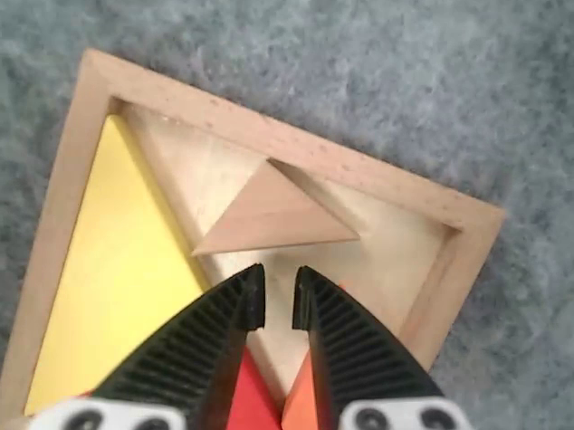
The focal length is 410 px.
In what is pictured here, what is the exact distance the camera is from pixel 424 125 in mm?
120

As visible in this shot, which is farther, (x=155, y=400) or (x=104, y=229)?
(x=104, y=229)

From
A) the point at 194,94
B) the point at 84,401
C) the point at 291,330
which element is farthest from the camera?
the point at 291,330

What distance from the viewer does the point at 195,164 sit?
122 mm

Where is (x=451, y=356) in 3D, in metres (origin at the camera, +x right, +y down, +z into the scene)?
(0.054, 0.046, 0.136)

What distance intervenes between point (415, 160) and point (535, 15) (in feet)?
0.167

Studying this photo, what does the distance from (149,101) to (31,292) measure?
6.8 centimetres

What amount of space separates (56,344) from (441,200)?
0.123 metres

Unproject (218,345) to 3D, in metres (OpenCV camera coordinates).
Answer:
(-0.016, 0.030, 0.096)

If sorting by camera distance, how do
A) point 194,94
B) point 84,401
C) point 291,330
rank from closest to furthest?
point 84,401 < point 194,94 < point 291,330

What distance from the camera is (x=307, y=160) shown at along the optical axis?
0.115 meters

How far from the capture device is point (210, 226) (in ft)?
0.413

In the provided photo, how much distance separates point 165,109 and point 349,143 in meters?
0.053

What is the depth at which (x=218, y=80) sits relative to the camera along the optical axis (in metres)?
0.117

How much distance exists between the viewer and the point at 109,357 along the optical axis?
12.8 centimetres

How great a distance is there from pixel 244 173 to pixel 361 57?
4.7 cm

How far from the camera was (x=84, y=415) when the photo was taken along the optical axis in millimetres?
73

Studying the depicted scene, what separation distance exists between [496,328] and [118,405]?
0.113 meters

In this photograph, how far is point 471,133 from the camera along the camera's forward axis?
12.1 cm

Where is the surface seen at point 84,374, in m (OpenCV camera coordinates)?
(-0.063, 0.050, 0.129)

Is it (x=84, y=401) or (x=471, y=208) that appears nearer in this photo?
(x=84, y=401)

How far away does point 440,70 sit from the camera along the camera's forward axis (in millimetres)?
117

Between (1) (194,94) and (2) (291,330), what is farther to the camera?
(2) (291,330)
